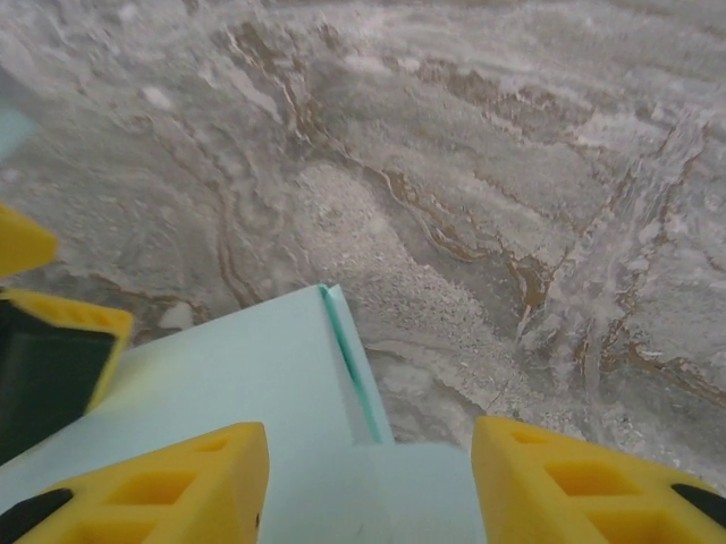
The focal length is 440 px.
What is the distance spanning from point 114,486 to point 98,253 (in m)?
0.25

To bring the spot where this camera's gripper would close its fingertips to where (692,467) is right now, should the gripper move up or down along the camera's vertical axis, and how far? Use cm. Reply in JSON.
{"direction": "down", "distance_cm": 5.4}

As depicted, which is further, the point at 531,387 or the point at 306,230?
the point at 306,230

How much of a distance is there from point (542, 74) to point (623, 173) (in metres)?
0.09

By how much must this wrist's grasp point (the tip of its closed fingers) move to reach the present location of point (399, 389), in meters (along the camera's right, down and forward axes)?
(0.017, 0.024, 0.133)

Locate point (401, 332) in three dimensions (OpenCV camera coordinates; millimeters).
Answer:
(20, 32, 239)

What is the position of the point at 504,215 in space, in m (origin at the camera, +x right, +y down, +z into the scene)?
(0.083, -0.034, 0.262)

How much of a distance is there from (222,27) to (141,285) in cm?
22.5

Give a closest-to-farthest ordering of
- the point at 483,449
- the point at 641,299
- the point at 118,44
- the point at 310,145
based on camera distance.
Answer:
the point at 483,449
the point at 641,299
the point at 310,145
the point at 118,44

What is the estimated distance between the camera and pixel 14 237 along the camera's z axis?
0.20m

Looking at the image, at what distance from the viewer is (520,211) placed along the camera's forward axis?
0.26 m

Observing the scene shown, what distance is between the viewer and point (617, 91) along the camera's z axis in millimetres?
293

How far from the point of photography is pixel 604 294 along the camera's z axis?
0.24 meters

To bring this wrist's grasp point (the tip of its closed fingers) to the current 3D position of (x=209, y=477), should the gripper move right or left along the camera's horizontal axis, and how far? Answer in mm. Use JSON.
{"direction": "left", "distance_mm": 25}

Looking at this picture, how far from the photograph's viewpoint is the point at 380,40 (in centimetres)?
33.2

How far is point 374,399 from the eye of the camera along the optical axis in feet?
0.72

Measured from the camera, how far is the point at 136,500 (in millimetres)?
71

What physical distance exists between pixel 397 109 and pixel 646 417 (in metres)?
0.23

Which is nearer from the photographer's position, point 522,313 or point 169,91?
point 522,313

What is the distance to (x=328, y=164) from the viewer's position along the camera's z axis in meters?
0.29

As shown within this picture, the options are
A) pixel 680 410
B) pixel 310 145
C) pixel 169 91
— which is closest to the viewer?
pixel 680 410

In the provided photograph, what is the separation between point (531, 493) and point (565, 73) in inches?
12.44

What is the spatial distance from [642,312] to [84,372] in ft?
0.84

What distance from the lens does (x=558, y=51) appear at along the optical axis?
0.31m

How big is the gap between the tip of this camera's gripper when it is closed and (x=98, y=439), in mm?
125

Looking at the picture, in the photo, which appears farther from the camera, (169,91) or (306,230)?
(169,91)

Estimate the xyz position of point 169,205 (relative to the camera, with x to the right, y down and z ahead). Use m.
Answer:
(-0.127, -0.043, 0.287)
